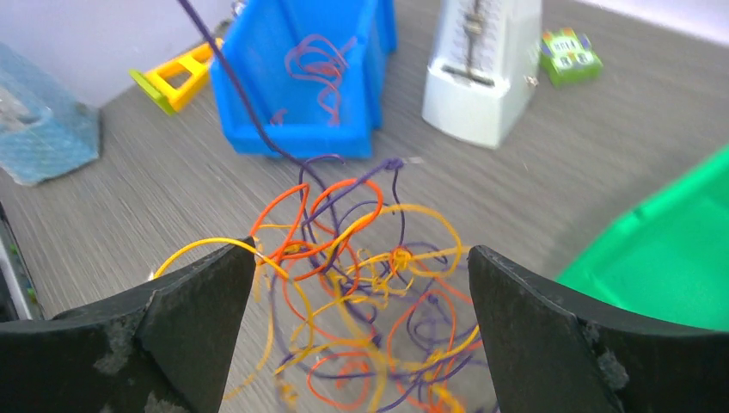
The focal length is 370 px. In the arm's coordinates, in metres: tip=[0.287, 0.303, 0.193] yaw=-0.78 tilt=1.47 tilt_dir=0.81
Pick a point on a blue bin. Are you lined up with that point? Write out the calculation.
Blue bin: pixel (274, 23)
Spot straight below the gripper: (401, 352)
Offset right in the picture: about -0.127 m
Offset up in the picture: about 0.363 m
Picture right, in the arm's axes = (cos(yaw), sin(yaw)) = (cos(-0.78), sin(-0.78)) = (0.711, -0.703)
Picture up, in the arm's axes = (-sin(yaw), cos(yaw)) = (0.703, 0.711)
Move = offset right * picture right + offset up * picture up = -0.127 * (0.711, -0.703) + 0.363 * (0.703, 0.711) = (0.165, 0.347) m
New position = tip + move = (0.287, 0.303) + (0.165, 0.347) = (0.452, 0.650) m
Length of the move = sqrt(0.165^2 + 0.347^2) = 0.384 m
Lined up (within 0.02 m)? 0.384 >= 0.02, so no
